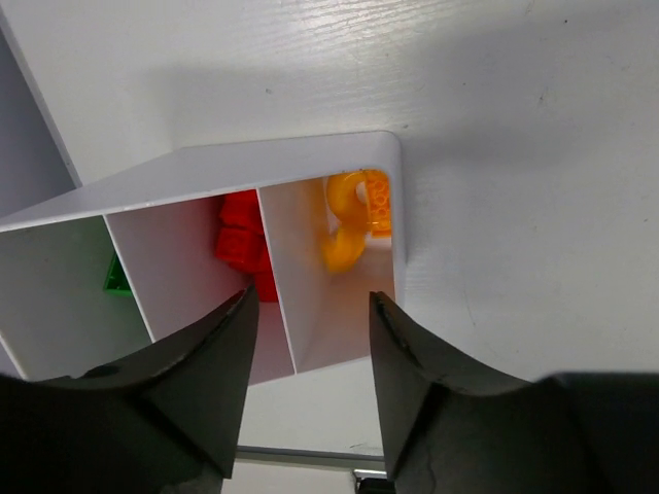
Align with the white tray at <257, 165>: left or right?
left
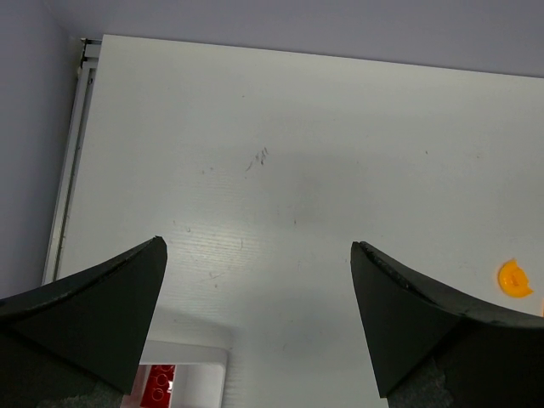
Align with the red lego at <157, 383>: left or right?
left
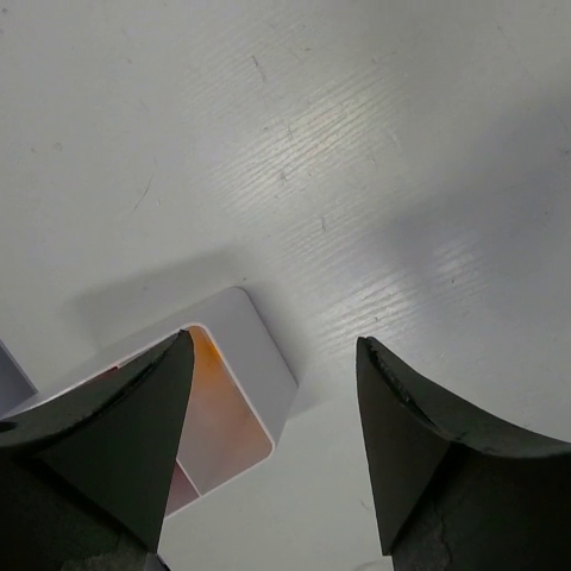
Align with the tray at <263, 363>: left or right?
left
